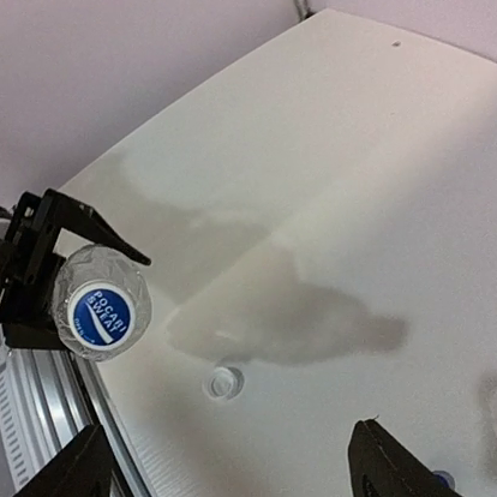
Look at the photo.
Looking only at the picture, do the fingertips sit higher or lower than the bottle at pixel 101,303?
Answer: In the picture, the fingertips appear lower than the bottle at pixel 101,303.
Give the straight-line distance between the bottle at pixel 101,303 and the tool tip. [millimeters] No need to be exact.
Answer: I'd put it at 92mm.
